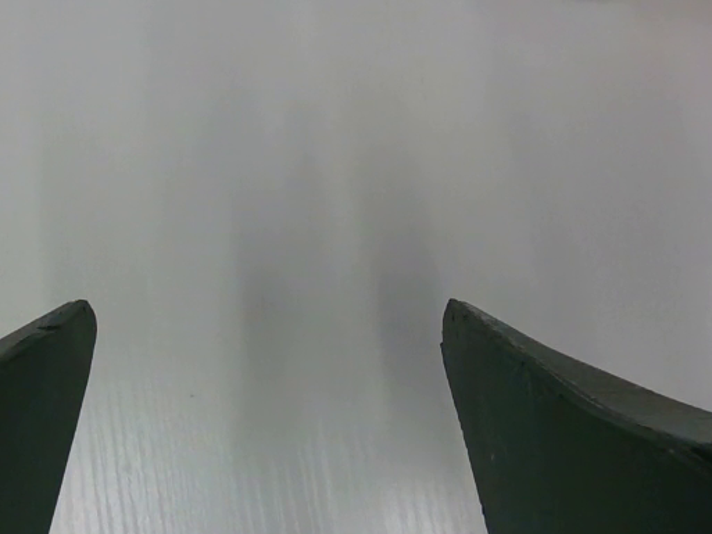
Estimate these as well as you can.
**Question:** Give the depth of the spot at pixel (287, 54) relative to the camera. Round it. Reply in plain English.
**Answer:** From where the picture was taken, the spot at pixel (287, 54) is about 0.25m away.

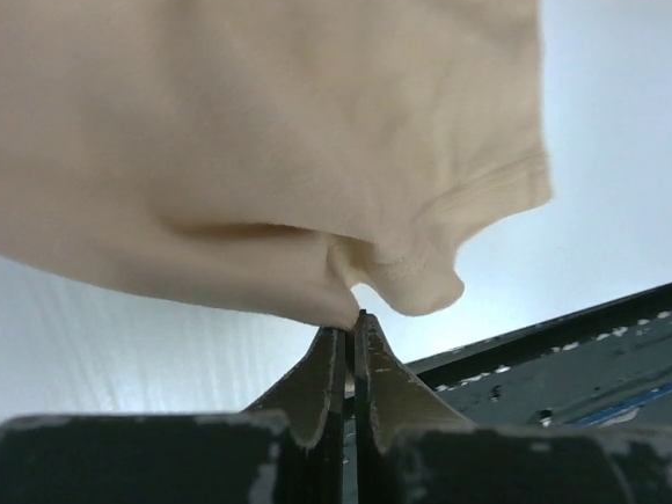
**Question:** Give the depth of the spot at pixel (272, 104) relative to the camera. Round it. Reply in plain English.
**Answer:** From where the picture was taken, the spot at pixel (272, 104) is about 0.14m away.

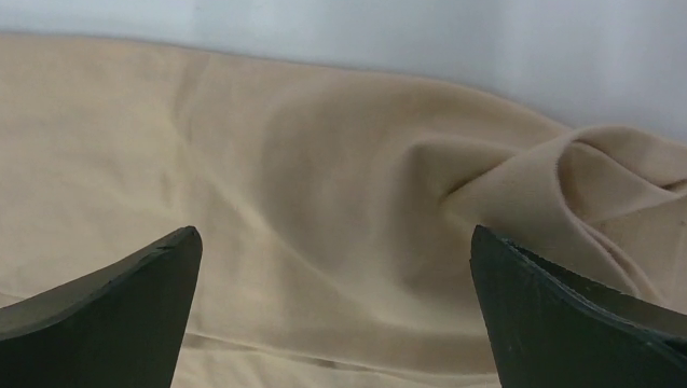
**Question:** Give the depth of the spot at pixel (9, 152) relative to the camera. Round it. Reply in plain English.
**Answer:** From where the picture was taken, the spot at pixel (9, 152) is about 0.21m away.

